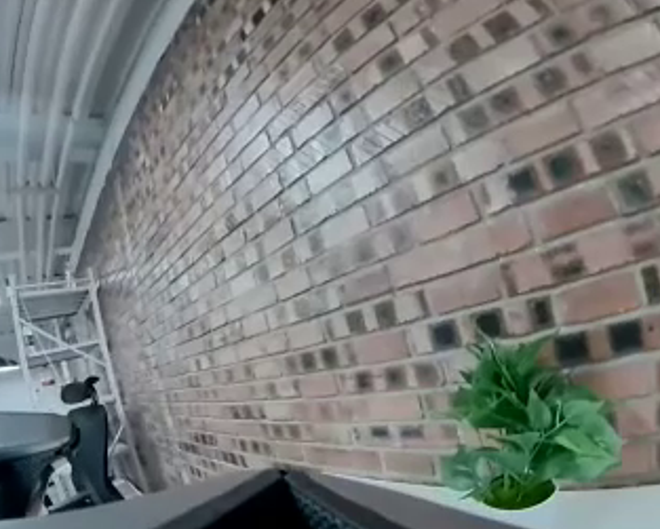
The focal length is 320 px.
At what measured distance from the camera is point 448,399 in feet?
1.666

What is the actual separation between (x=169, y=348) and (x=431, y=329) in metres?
1.118

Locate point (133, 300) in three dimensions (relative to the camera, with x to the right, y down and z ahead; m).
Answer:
(-1.029, 0.164, 1.481)

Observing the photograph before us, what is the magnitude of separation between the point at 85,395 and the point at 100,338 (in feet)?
2.226

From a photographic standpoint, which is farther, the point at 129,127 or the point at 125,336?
the point at 125,336

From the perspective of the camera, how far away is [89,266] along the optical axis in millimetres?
2196

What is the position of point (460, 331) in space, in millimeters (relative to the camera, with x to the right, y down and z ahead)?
(214, 104, 499)

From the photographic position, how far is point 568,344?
1.309 feet

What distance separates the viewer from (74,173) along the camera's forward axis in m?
2.219

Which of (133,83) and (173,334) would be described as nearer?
(173,334)

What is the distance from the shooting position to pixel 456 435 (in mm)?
495

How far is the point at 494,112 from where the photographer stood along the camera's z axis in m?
0.457

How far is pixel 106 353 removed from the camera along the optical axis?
192.5 centimetres

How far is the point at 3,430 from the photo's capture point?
127mm

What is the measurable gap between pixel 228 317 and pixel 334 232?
45.6 centimetres

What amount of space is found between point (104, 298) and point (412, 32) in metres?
2.324

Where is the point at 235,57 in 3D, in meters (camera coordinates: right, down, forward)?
(-0.253, -0.605, 0.838)

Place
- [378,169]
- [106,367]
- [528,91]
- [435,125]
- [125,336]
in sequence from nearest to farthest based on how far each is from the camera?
[528,91] < [435,125] < [378,169] < [125,336] < [106,367]

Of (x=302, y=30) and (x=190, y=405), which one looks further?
(x=190, y=405)

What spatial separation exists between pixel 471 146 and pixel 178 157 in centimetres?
97.6

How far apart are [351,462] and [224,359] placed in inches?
20.18

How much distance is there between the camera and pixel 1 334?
257.5cm

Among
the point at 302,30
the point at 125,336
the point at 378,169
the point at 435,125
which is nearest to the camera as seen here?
the point at 435,125
